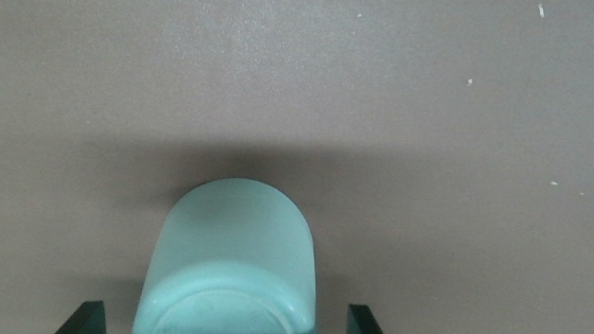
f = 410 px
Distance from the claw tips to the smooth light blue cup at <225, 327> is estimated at 48 mm.
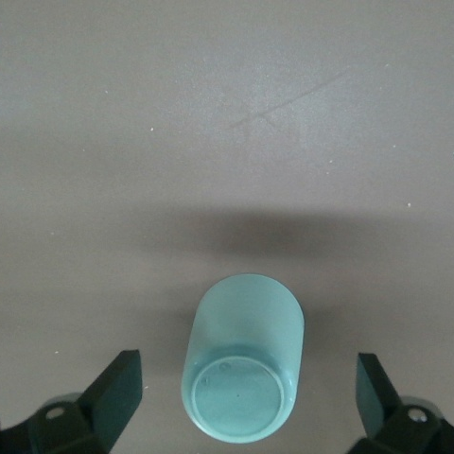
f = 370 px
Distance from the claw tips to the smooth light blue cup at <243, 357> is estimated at 8 mm.
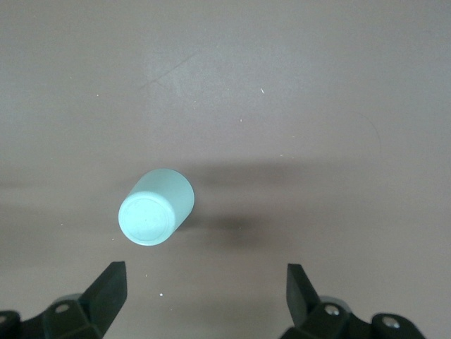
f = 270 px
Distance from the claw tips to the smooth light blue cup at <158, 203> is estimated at 115 mm.
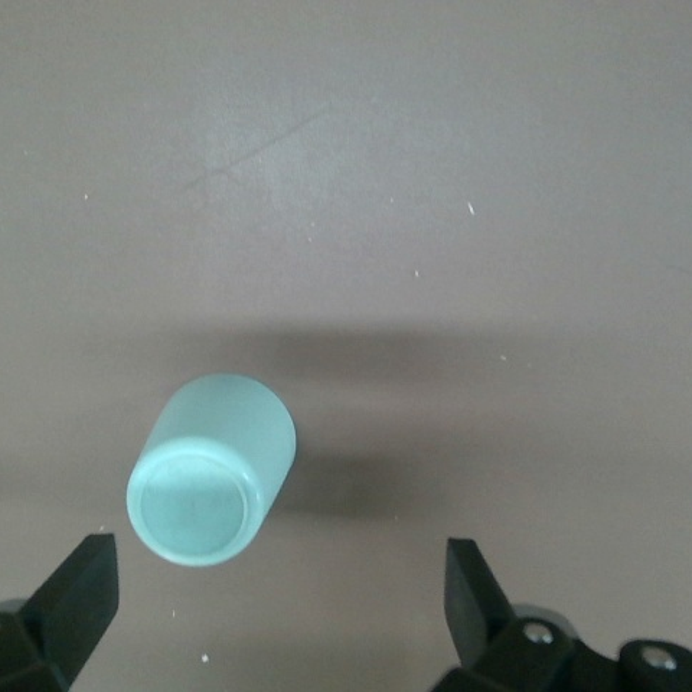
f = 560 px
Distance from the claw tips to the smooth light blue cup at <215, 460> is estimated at 67 mm.
